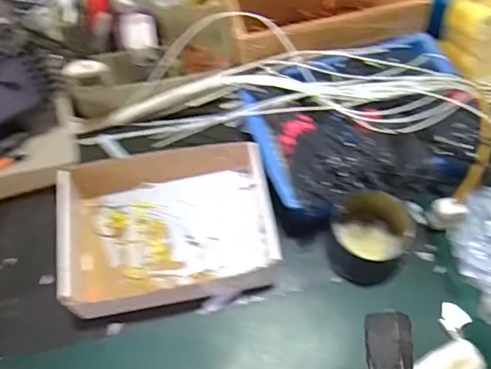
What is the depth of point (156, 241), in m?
0.619
